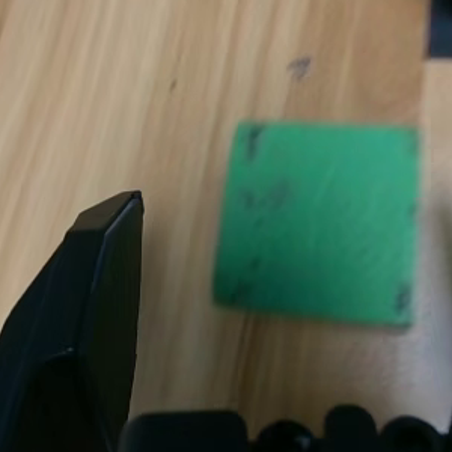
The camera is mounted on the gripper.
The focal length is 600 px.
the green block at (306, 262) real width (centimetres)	5.0
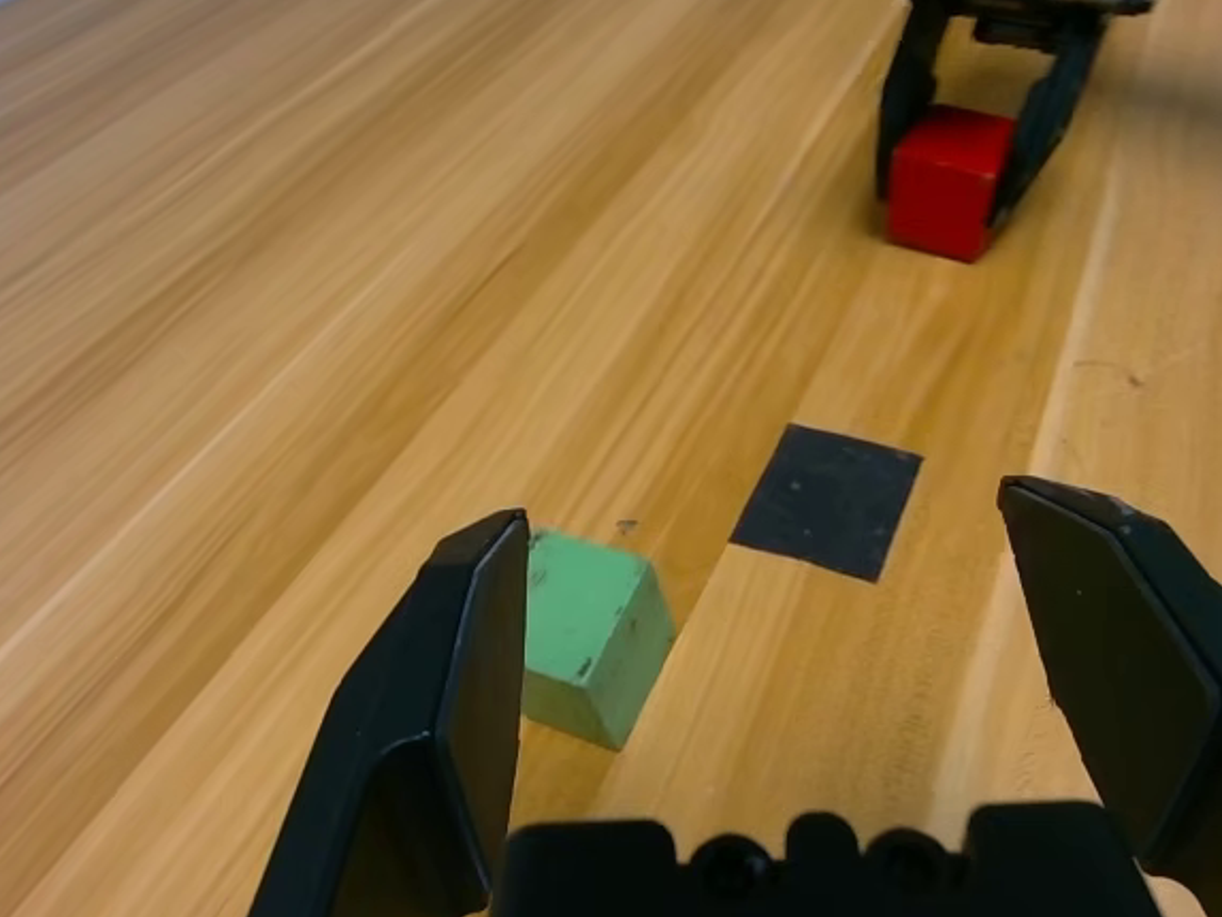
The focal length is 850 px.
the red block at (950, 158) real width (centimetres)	3.9
